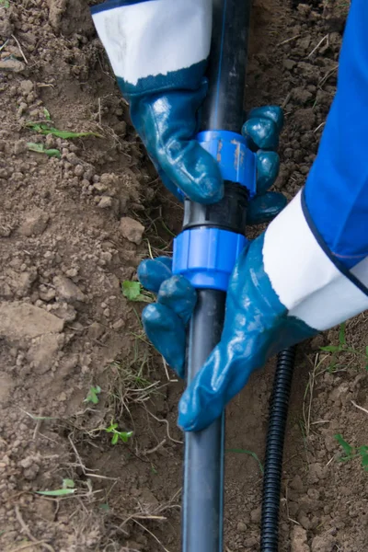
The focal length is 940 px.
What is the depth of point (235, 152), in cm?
94.9
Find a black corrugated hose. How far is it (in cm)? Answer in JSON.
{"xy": [275, 450], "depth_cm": 100.3}
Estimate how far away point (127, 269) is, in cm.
105.0
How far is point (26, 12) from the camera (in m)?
1.104
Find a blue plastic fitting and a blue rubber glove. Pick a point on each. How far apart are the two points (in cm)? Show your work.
Blue plastic fitting: pixel (215, 243), depth ≈ 92.2 cm
Blue rubber glove: pixel (237, 339), depth ≈ 87.7 cm
Offset across the image ≈ 9.4 cm
Depth offset = 92.2 - 87.7 = 4.5 cm
Total distance = sqrt(offset across the image^2 + depth offset^2) = sqrt(9.4^2 + 4.5^2) = 10.4 cm
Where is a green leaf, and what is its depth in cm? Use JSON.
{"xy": [57, 132], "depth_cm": 106.1}
